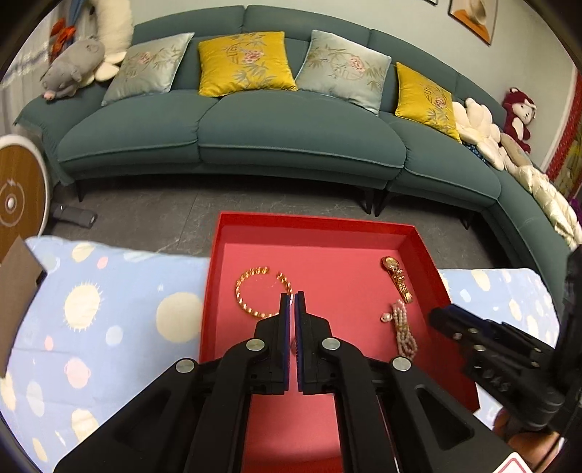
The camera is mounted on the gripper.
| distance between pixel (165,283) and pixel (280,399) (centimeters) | 16 |
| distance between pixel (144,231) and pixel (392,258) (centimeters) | 83 |
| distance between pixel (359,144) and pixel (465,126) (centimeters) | 94 |
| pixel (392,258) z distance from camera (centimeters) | 27 |
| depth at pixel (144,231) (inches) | 29 |
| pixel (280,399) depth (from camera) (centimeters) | 16 |
